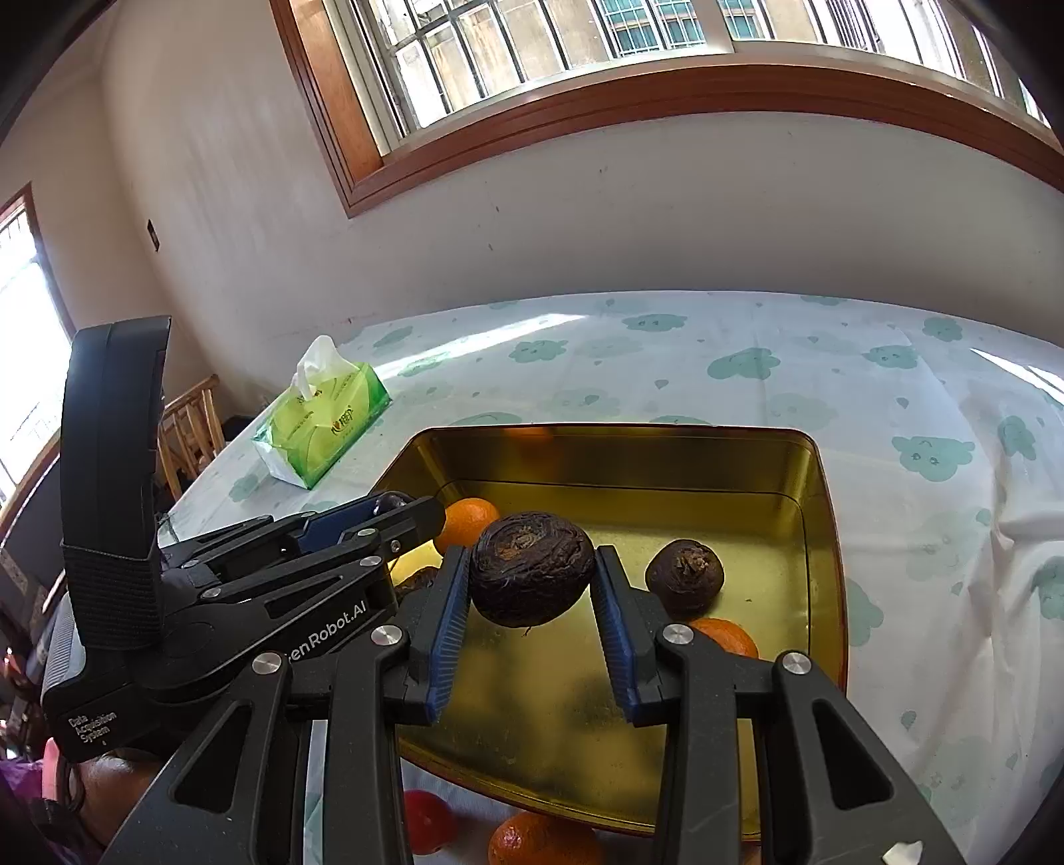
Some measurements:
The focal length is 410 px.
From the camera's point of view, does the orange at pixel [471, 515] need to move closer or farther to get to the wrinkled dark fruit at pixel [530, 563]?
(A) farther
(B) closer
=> B
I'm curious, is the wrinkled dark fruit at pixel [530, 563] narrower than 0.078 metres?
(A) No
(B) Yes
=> B
